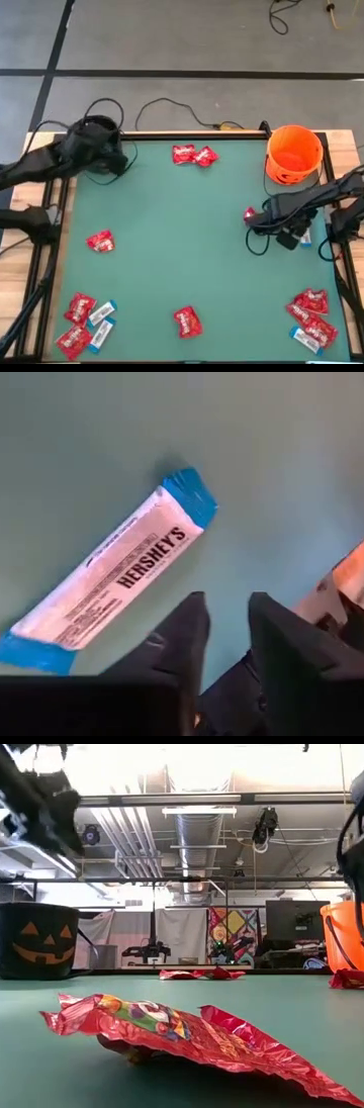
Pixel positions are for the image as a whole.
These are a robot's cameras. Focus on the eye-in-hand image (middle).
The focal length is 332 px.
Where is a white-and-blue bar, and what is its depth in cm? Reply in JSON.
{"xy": [107, 579], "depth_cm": 11.7}
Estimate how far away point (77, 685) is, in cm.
3.5
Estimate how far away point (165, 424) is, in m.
0.10
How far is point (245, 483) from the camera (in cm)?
13.2
